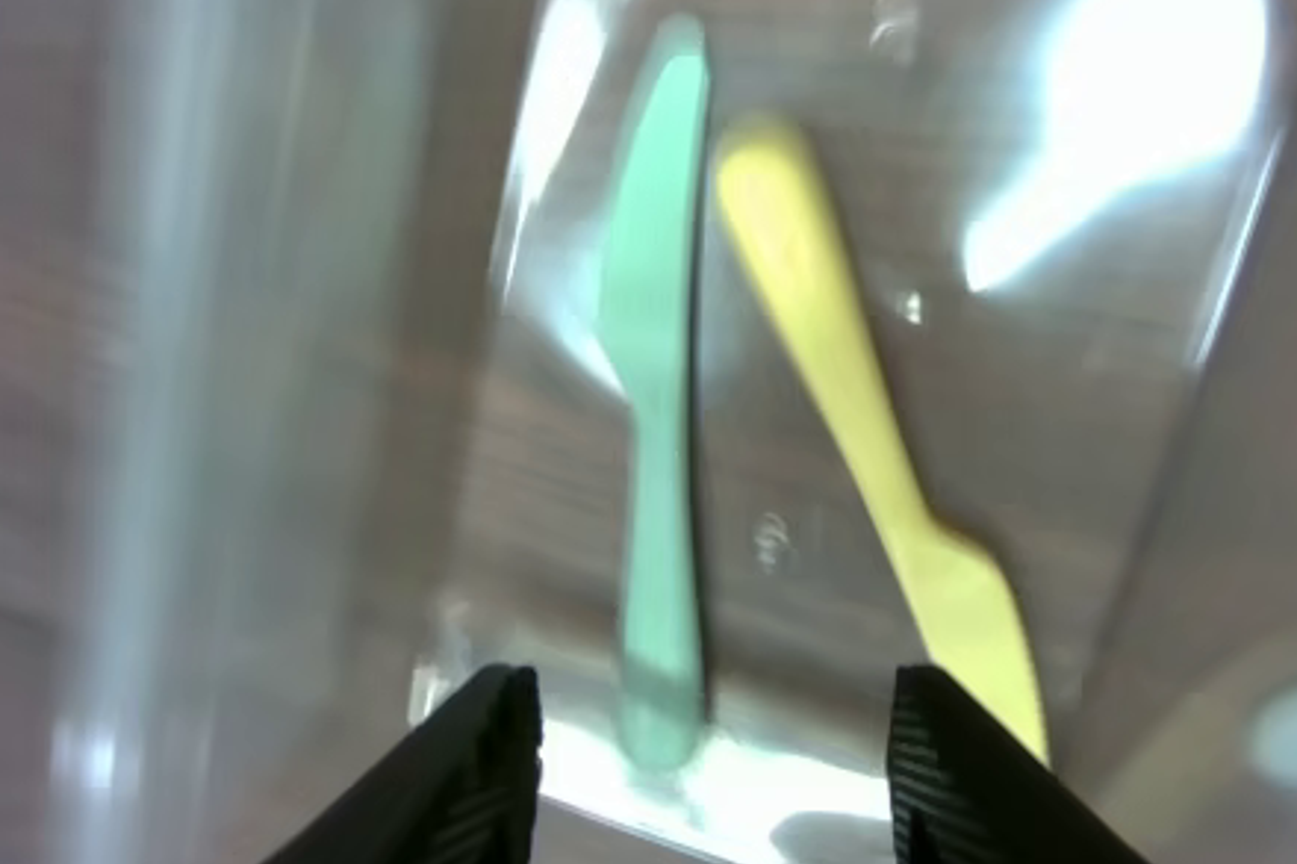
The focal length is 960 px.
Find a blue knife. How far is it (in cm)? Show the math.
Location: (655, 375)
Edges: (654, 69), (654, 777)
Span in pixels = 777 - 69 = 708 px
Actual span ≈ 17.7 cm
Distance = focal length · actual span / span in pixels = 960 · 17.7 / 708 = 24.0 cm
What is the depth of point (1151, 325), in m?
0.209
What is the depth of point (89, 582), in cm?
27.6
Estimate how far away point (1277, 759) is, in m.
0.218
